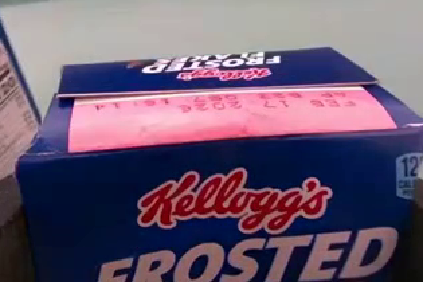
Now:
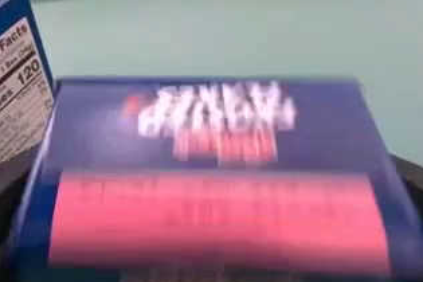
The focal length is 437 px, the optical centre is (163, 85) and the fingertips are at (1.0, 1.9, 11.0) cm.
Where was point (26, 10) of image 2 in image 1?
out of view
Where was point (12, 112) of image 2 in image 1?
out of view
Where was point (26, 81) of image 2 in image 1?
[3, 97]
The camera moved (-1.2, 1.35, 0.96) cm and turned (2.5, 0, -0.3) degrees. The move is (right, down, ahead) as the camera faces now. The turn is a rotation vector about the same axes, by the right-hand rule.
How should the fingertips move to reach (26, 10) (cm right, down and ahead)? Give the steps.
Same point in image 1: out of view, so can't triangulate
Depth by eye ≈ 14.6 cm
Right of the camera = (x − centre x) × depth ÷ focal length = (26 − 163) × 14.6 ÷ 437 = -4.6 cm
Down from the camera = (y − centre y) × depth ÷ focal length = (10 − 85) × 14.6 ÷ 437 = -2.5 cm
Offset = (right, down, depth) − fingertips = (-4.6, -2.5, 14.6) − (1.0, 1.9, 11.0) = (-5.6, -4.4, 3.6) cm
Would the fingertips close on that exact spot? no
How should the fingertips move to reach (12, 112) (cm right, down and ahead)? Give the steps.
Same point in image 1: out of view, so can't triangulate
Depth by eye ≈ 16.0 cm
Right of the camera = (x − centre x) × depth ÷ focal length = (12 − 163) × 16.0 ÷ 437 = -5.5 cm
Down from the camera = (y − centre y) × depth ÷ focal length = (112 − 85) × 16.0 ÷ 437 = 1.0 cm
Offset = (right, down, depth) − fingertips = (-5.5, 1.0, 16.0) − (1.0, 1.9, 11.0) = (-6.5, -0.9, 5.0) cm
Would the fingertips close on that exact spot? no
